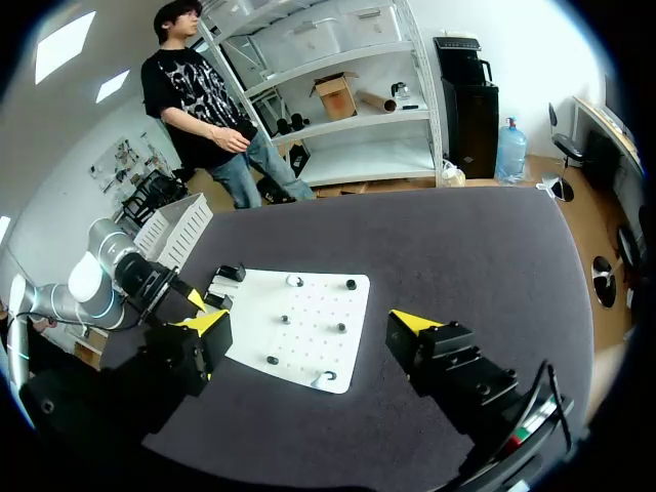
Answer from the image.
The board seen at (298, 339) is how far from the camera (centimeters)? Around 26.1 cm.
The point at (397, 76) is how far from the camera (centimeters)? Around 114.8 cm.
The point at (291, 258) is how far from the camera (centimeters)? Around 37.0 cm.
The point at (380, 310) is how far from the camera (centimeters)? Around 25.6 cm.
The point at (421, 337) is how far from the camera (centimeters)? Around 6.9 cm.
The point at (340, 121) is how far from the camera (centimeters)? Around 119.6 cm.
